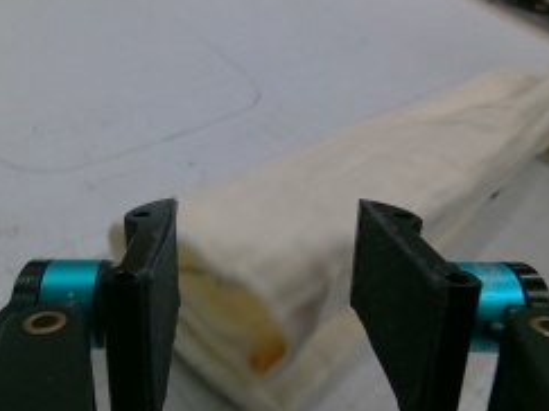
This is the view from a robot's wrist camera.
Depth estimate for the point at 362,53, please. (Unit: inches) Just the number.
13.4
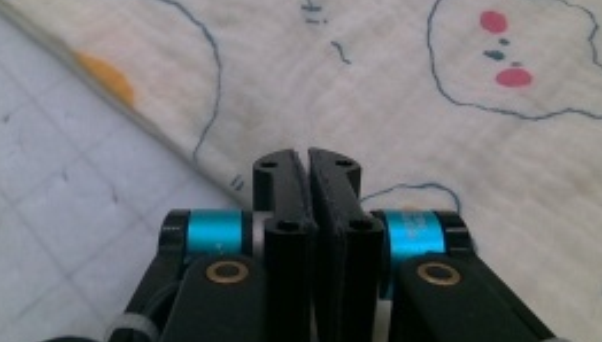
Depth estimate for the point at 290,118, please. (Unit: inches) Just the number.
5.1
